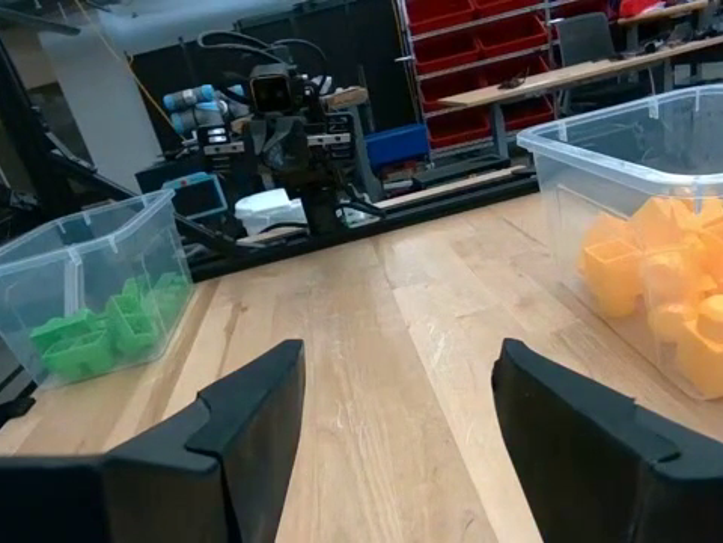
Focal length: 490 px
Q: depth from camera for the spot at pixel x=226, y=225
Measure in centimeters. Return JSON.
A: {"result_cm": 252.1}
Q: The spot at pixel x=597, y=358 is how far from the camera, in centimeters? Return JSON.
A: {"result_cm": 36.8}
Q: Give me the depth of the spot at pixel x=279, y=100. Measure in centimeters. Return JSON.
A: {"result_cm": 56.7}
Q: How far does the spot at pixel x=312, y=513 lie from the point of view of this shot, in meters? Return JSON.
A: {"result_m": 0.298}
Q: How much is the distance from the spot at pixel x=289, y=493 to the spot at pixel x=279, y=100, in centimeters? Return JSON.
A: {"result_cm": 42.8}
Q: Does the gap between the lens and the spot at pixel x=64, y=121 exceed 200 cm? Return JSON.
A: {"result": true}
